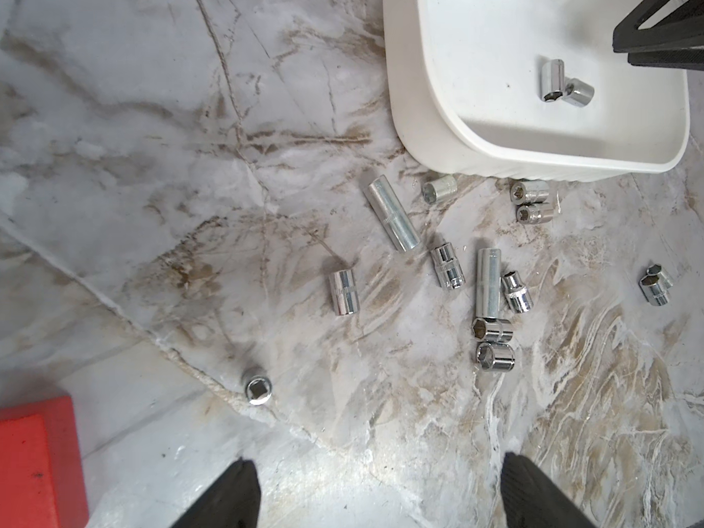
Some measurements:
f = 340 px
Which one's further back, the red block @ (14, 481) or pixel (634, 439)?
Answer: pixel (634, 439)
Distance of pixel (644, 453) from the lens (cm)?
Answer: 29.9 centimeters
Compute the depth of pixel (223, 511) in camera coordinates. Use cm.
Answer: 7.6 centimeters
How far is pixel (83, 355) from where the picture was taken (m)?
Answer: 0.174 meters
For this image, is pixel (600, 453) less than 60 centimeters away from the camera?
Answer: yes
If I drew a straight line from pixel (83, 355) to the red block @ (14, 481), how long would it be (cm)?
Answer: 5.0 centimeters
